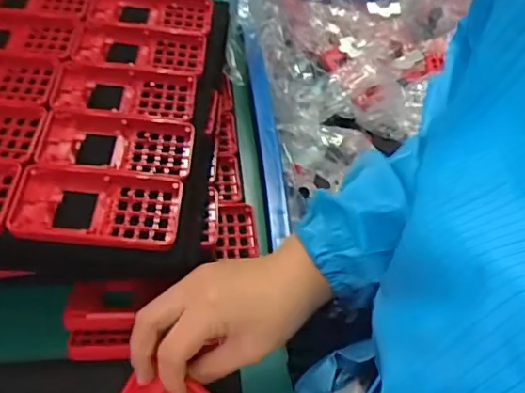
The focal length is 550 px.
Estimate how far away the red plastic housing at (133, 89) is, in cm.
49.9
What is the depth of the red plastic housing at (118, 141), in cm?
46.2
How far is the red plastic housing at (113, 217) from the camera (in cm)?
42.3
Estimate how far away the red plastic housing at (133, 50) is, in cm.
53.7
